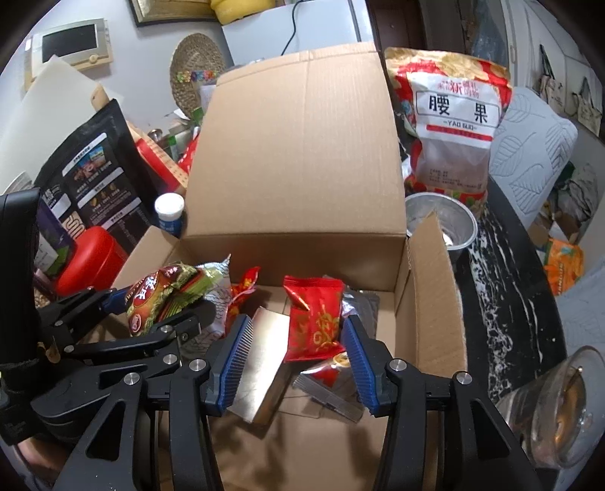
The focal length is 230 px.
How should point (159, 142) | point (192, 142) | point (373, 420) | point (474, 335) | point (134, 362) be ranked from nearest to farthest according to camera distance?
point (134, 362), point (373, 420), point (474, 335), point (192, 142), point (159, 142)

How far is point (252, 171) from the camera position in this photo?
21.7cm

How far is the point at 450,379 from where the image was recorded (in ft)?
0.224

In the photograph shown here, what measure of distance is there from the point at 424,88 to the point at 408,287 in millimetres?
230

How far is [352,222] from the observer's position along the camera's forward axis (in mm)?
187

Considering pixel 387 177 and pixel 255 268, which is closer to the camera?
pixel 387 177

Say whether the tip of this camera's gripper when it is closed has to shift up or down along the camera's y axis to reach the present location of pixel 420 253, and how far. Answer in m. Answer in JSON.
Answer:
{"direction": "up", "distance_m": 0.039}

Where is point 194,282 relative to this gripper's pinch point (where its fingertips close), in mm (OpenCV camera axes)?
(-65, -21, 3)

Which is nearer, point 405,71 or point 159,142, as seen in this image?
point 405,71

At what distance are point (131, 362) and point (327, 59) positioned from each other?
13.17 inches

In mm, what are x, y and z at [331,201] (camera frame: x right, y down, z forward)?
(28, -48, 193)

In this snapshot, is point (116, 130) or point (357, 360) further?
point (116, 130)

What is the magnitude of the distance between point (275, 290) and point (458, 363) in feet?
0.694

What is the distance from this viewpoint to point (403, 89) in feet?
0.679

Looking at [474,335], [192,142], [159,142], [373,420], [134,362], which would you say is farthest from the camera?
[159,142]

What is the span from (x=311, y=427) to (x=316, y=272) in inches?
5.98

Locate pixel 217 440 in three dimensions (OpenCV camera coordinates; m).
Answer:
(-0.079, 0.181, 0.167)

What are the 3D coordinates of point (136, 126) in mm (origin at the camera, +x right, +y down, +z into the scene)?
(-404, -329, 409)

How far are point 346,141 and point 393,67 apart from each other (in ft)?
0.478

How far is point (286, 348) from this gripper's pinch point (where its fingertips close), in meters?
0.067

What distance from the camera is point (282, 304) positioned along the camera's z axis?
25.3cm

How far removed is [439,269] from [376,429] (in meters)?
0.146

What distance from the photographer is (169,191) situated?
0.253 metres

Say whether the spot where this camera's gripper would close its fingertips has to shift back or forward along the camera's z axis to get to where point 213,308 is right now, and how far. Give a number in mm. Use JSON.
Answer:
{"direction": "forward", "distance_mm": 24}

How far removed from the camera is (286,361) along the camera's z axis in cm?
18.3

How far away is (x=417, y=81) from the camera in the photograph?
188 mm

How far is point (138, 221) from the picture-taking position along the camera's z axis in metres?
0.254
